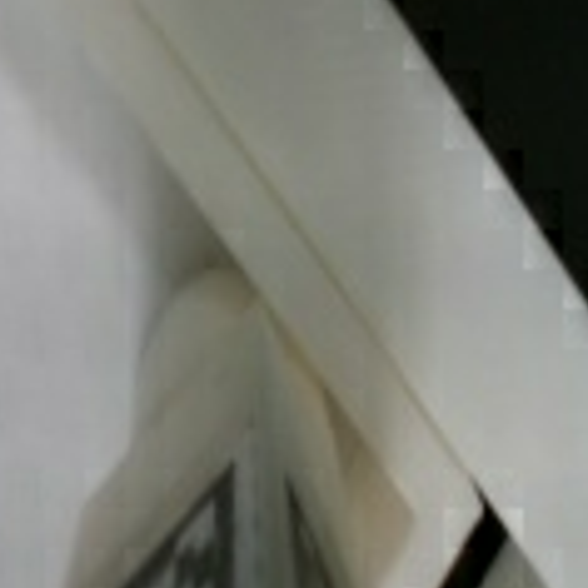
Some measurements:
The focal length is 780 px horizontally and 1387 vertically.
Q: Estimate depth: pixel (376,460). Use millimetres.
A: About 116 mm.
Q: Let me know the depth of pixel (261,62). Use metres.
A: The depth is 0.10 m.
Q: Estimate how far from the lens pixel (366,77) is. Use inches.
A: Looks like 4 in.
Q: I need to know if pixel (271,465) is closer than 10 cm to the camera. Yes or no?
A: Yes
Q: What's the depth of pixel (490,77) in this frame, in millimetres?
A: It's about 130 mm away.
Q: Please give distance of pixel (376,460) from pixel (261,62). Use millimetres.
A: Estimated: 38 mm.
